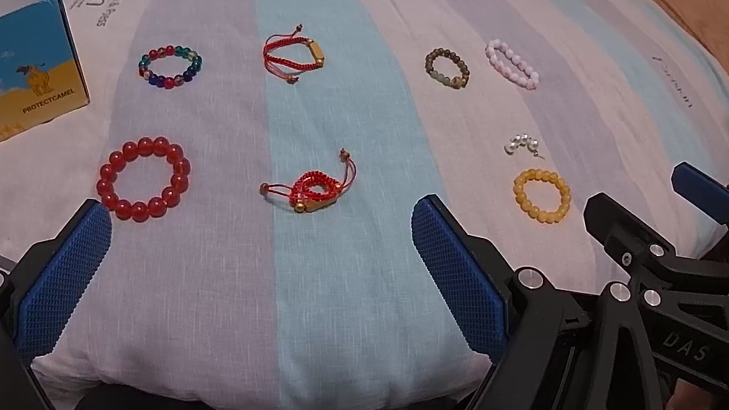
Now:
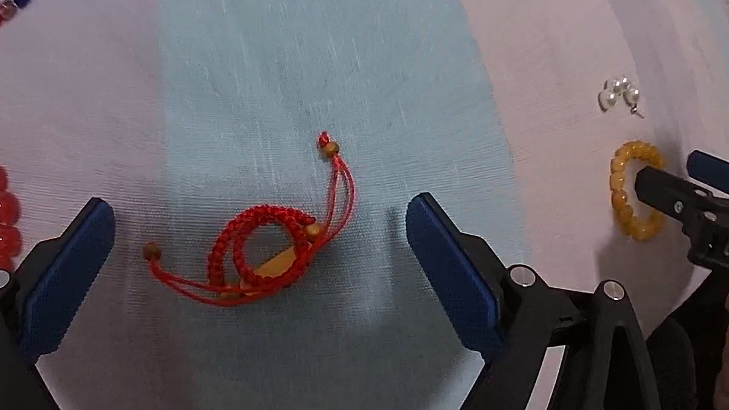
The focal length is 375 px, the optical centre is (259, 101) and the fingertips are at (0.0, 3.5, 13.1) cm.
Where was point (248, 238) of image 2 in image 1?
[308, 185]
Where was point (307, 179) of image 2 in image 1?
[334, 168]
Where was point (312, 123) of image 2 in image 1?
[337, 146]
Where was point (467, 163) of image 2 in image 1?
[413, 169]
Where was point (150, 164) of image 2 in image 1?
[262, 155]
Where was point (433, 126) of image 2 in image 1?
[394, 152]
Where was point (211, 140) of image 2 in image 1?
[290, 150]
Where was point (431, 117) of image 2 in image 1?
[394, 148]
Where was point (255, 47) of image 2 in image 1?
[311, 114]
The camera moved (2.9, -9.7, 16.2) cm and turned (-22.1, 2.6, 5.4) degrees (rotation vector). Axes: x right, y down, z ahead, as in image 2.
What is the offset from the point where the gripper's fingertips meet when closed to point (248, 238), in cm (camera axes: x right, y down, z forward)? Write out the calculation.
In image 1: (308, 185)
Lens distortion: small
Corrected for the turn = (308, 185) rotated by (22.1, -2.6, -5.4) degrees = (291, 34)
Parallax in y = 34 - 238 = -204 px
Pixels from centre = 34 - 101 = -67 px
Depth = (focal length * move down - pixels from centre * move ahead) / parallax = (375 * (-9.7) - (-67) * 16.2) / (-204) = (-3637.5 - (-1085.4)) / (-204) = -2552.1 / (-204) = 12.5 cm
Right of the camera: about -0.4 cm
Down from the camera: about 4.8 cm
Offset = (right, down, depth) - fingertips = (-0.4, 4.8, 12.5) - (0.0, 3.5, 13.1) = (-0.4, 1.3, -0.6) cm
Would closing now pinch that exact spot? maybe
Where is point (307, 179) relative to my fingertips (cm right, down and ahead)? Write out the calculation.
In image 1: (334, 168)
Lens distortion: small
Corrected for the turn = (334, 168) rotated by (22.1, -2.6, -5.4) degrees = (316, 15)
Parallax in y = 15 - 179 = -164 px
Pixels from centre = 15 - 101 = -86 px
Depth = (focal length * move down - pixels from centre * move ahead) / parallax = (375 * (-9.7) - (-86) * 16.2) / (-164) = (-3637.5 - (-1393.2)) / (-164) = -2244.3 / (-164) = 13.7 cm
Right of the camera = (x - centre x) * depth / focal length = (307 - 259) * 13.7 / 375 = 1.8 cm
Down from the camera = (y - centre y) * depth / focal length = (179 - 101) * 13.7 / 375 = 2.8 cm
Offset = (right, down, depth) - fingertips = (1.8, 2.8, 13.7) - (0.0, 3.5, 13.1) = (1.8, -0.7, 0.6) cm
Would closing now pinch that exact spot? maybe
